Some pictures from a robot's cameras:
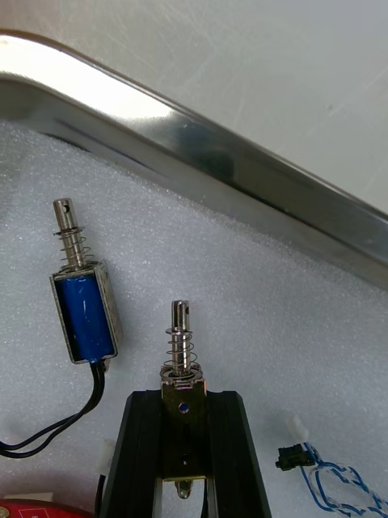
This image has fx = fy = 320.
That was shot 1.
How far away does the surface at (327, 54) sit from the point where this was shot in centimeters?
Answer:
The surface at (327, 54) sits about 10.5 centimeters away.
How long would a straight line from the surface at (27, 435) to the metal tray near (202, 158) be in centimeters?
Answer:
I get 12.4 centimeters.
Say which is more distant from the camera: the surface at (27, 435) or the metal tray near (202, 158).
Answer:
The surface at (27, 435) sits farther back.
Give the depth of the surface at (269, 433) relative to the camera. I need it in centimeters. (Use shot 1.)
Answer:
The surface at (269, 433) sits about 12.7 centimeters away.
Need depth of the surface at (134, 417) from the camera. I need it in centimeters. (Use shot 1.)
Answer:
Somewhere near 8.8 centimeters.
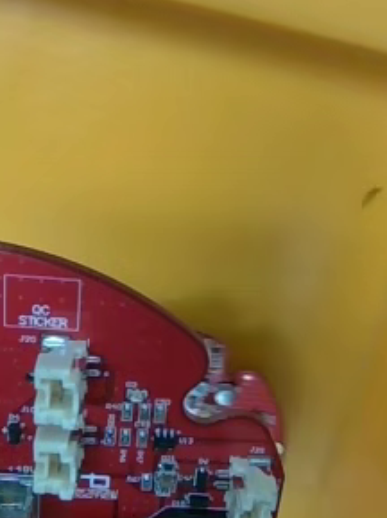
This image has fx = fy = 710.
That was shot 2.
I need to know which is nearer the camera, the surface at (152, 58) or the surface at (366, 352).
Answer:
The surface at (152, 58) is closest.
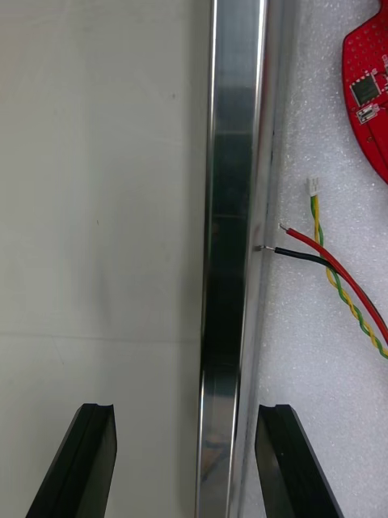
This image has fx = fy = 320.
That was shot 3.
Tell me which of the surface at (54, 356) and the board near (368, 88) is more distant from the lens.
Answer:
The surface at (54, 356), I'd say.
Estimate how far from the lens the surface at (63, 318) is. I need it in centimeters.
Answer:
Somewhere near 12.8 centimeters.
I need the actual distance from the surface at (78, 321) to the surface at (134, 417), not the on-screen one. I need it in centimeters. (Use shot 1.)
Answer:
Straight line: 3.3 centimeters.
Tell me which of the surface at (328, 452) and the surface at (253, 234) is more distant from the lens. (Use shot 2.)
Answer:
The surface at (328, 452) lies farther out.
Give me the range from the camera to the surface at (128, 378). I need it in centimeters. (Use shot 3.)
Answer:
I'd estimate 13.4 centimeters.
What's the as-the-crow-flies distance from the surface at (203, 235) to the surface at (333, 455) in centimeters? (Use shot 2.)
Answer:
10.9 centimeters
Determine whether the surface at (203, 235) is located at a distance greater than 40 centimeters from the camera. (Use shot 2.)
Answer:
No.
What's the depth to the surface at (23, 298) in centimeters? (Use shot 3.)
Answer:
Approximately 12.7 centimeters.
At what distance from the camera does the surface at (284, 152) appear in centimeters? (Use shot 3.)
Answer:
Close to 9.7 centimeters.
